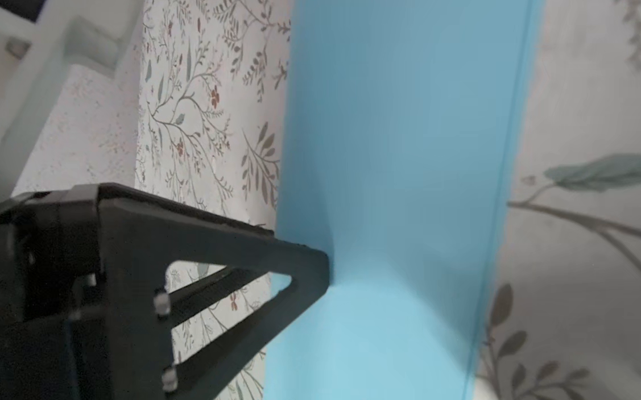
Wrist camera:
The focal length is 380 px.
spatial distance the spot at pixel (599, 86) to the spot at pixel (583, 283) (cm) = 3.9
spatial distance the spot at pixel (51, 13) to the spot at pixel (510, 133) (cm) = 12.2
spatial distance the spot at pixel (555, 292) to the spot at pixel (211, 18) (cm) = 25.7
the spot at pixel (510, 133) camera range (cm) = 9.3
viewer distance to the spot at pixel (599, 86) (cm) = 7.7
